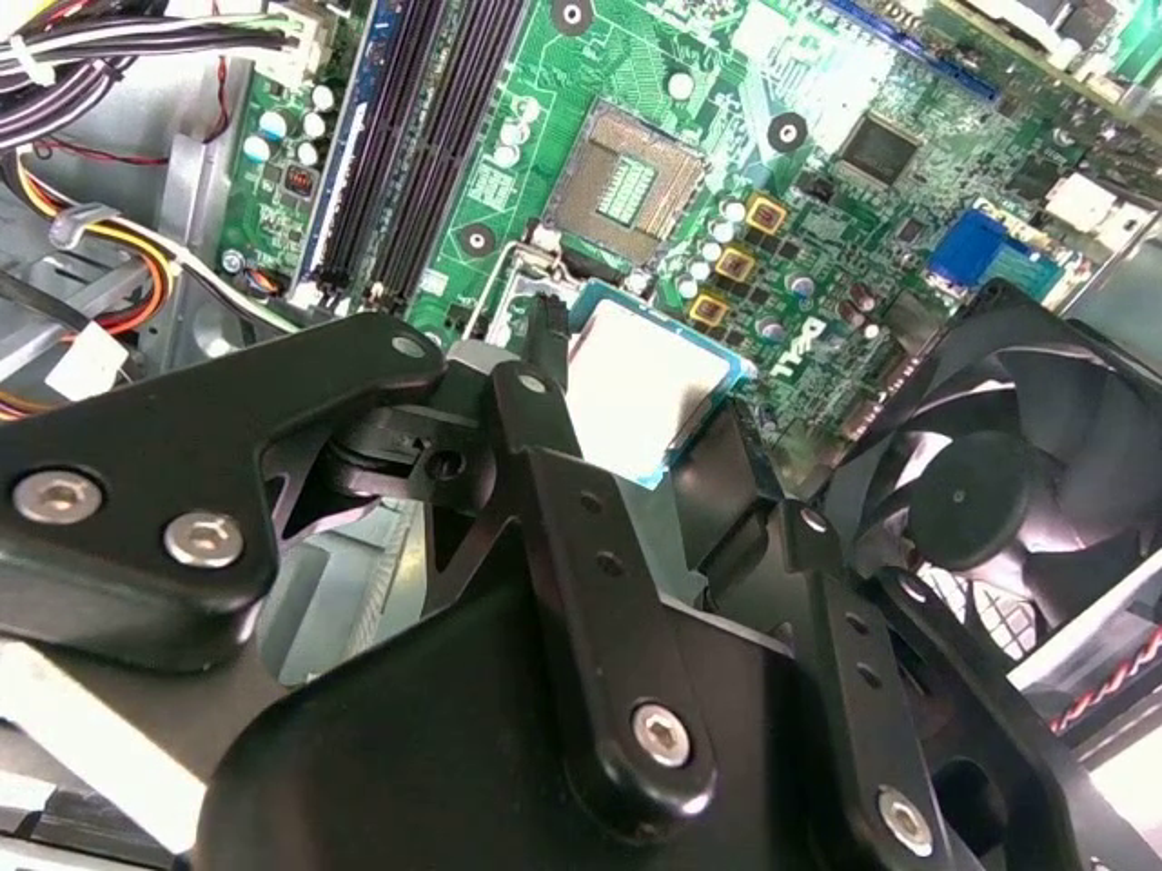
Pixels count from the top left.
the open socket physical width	0.040 m.
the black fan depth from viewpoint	0.168 m.
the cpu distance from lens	0.149 m.
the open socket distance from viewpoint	0.232 m.
